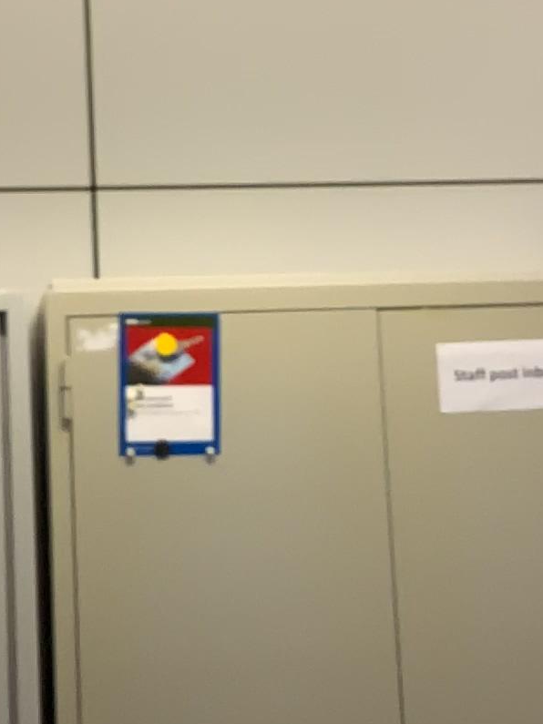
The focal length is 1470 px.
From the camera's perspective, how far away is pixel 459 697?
2.18m

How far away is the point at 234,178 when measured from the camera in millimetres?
2694

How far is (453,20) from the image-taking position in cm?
279

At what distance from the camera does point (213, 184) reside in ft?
8.82

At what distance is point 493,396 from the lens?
2225 millimetres

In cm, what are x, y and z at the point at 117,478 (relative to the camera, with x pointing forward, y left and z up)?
(212, 22, -17)

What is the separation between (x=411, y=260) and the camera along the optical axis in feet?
8.70

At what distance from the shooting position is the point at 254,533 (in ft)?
7.05

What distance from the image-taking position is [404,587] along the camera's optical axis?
2183mm

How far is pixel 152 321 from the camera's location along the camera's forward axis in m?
2.14
